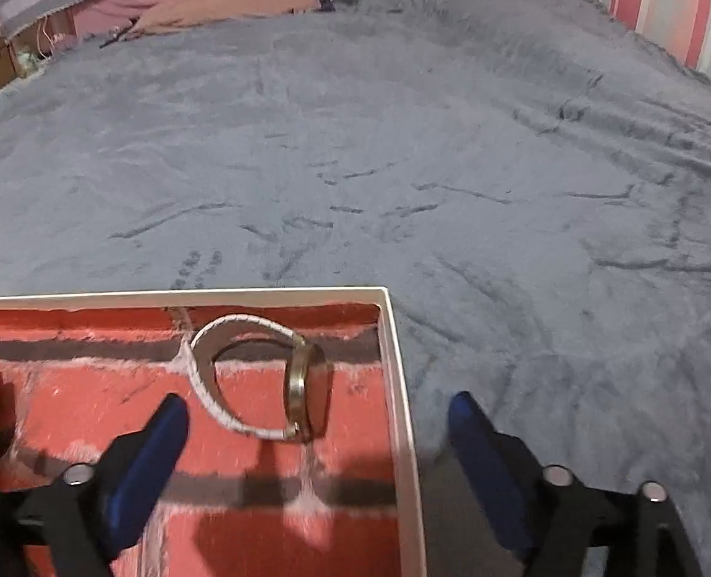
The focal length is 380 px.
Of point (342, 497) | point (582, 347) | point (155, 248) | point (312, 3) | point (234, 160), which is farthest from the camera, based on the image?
point (312, 3)

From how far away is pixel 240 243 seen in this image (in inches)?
10.52

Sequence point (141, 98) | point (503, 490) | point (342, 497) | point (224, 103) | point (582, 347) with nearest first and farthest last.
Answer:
point (503, 490) → point (342, 497) → point (582, 347) → point (224, 103) → point (141, 98)

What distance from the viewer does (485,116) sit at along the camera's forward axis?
43.6 cm

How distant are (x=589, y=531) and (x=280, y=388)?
167mm

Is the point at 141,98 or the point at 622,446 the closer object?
the point at 622,446

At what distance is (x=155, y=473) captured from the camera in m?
0.082

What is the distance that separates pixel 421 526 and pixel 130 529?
107 millimetres

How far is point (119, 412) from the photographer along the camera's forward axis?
0.177 m

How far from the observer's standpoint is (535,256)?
272 mm

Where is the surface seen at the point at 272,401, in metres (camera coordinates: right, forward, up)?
(-0.043, 0.191, -0.060)

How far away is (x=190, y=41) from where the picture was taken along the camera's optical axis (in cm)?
73.6

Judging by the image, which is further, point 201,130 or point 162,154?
point 201,130

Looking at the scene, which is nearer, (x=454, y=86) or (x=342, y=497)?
(x=342, y=497)

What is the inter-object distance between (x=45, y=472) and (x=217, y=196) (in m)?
0.251

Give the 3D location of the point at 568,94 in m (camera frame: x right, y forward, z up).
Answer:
(0.309, 0.429, 0.273)

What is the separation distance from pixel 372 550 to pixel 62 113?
2.509 feet

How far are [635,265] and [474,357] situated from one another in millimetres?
173

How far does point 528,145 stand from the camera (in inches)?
15.08

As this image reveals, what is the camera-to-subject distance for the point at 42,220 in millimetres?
288

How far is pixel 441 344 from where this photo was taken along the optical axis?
0.732 ft

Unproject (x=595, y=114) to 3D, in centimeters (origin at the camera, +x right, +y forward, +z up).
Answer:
(31.3, 38.1, 22.1)

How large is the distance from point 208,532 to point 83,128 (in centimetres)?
57.0
